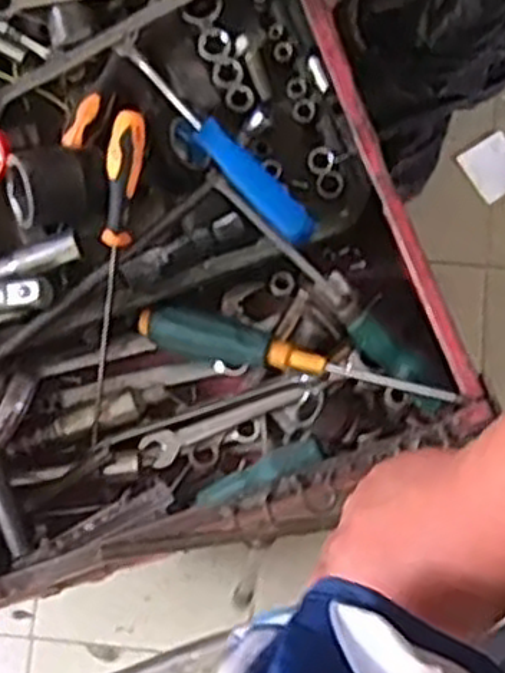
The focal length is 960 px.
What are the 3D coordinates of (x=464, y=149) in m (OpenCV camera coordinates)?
(0.330, -0.291, 1.511)

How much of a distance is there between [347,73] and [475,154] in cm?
91.1

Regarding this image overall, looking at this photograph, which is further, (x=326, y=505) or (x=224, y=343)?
(x=224, y=343)

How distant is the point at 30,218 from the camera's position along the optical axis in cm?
64.1

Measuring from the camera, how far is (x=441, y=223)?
1.509 m

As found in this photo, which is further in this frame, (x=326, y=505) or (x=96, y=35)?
(x=96, y=35)

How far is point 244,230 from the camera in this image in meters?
0.652

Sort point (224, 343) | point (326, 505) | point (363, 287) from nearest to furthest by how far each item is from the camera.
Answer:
point (326, 505), point (224, 343), point (363, 287)

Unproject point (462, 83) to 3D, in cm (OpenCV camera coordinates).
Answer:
(31.6, -38.0, 145.8)

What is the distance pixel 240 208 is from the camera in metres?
0.649

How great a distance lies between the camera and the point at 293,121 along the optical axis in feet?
2.213

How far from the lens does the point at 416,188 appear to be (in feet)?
4.879

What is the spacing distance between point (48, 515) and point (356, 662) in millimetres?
320

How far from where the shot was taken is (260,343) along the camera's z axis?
64.4 centimetres

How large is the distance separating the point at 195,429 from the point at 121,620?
78.8 centimetres

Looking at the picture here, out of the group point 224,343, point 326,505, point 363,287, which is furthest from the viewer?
point 363,287

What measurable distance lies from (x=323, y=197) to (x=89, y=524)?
27.5 cm

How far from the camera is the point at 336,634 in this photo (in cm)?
41.2

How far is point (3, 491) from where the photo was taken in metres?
0.607

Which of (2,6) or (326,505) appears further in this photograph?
(2,6)

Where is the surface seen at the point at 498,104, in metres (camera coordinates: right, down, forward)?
(0.387, -0.366, 1.525)

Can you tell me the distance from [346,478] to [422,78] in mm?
999

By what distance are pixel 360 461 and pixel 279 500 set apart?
0.057 m
